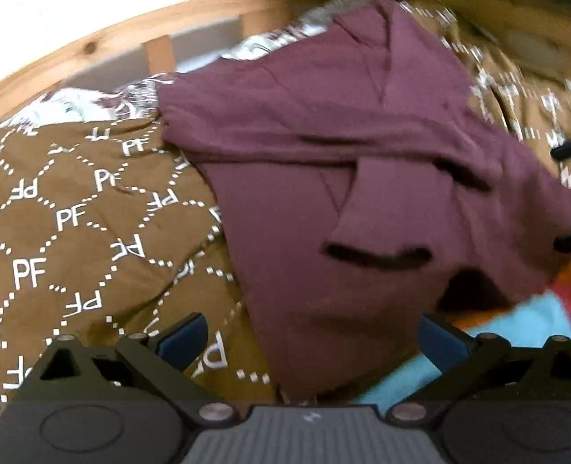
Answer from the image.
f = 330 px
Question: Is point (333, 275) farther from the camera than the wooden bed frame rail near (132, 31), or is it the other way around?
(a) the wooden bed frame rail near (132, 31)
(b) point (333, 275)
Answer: a

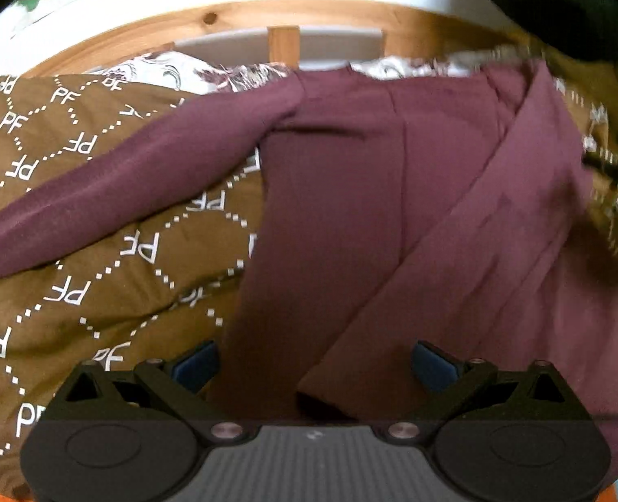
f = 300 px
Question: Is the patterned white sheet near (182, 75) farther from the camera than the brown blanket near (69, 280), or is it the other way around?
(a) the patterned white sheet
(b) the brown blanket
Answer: a

